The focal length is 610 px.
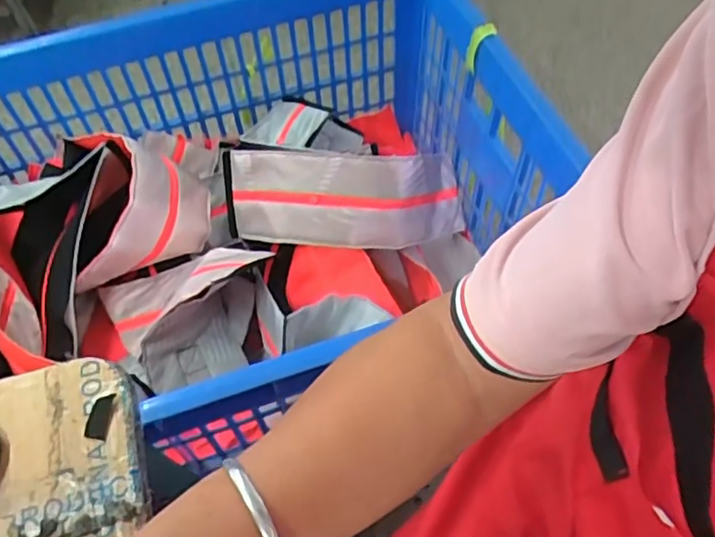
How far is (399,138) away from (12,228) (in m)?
0.70

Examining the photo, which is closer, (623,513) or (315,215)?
(623,513)

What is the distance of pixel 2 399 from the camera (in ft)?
1.23

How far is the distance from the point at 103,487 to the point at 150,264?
528mm

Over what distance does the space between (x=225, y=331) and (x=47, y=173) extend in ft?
1.15

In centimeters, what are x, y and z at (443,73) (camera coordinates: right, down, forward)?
(13.9, -31.9, 101.3)

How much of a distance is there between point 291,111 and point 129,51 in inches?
10.22

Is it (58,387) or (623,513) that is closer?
(58,387)

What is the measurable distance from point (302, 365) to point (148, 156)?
39.8cm

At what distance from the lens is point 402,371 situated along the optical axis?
0.31 m

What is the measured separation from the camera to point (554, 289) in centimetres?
29.1

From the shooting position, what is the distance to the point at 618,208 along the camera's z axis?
26.8cm

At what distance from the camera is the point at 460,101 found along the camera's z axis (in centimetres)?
98.2

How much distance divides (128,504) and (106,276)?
0.53 m

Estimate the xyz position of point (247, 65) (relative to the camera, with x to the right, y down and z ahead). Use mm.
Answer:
(-193, -355, 1075)

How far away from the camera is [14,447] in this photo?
360mm

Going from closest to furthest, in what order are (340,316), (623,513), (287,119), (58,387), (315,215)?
(58,387)
(623,513)
(340,316)
(315,215)
(287,119)

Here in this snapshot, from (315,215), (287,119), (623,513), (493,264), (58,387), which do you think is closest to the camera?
(493,264)

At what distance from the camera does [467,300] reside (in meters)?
0.33

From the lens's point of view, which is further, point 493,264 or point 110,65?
point 110,65

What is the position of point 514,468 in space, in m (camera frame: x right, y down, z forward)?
(0.132, 0.168, 0.519)

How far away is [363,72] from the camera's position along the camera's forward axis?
1.11m

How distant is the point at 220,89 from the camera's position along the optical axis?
0.99m
